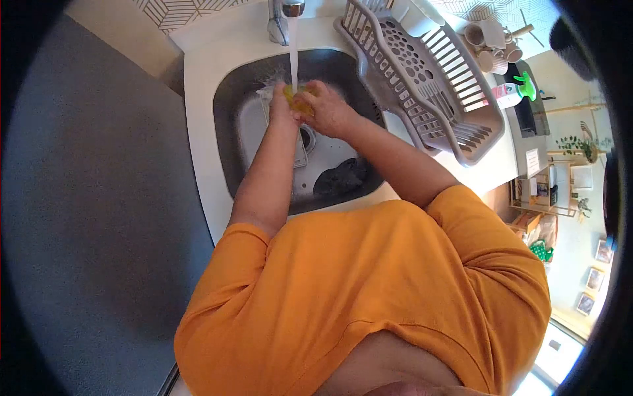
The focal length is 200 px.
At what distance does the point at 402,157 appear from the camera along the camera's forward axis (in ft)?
0.99

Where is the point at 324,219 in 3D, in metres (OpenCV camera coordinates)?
(0.018, 0.026, 0.255)

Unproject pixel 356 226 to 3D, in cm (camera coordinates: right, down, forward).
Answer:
(5.3, 3.2, 23.3)

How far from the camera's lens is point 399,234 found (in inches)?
8.26

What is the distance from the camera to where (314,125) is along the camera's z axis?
366mm

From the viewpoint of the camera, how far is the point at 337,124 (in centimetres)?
34.6

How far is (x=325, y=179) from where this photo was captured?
60.3cm

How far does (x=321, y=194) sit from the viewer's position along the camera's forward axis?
0.62 m

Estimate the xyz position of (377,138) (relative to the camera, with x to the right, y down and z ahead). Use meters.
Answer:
(0.113, -0.102, 0.322)

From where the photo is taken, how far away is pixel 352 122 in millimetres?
339

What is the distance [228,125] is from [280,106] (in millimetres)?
249

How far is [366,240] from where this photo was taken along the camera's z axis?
212 mm

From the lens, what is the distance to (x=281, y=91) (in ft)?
1.32
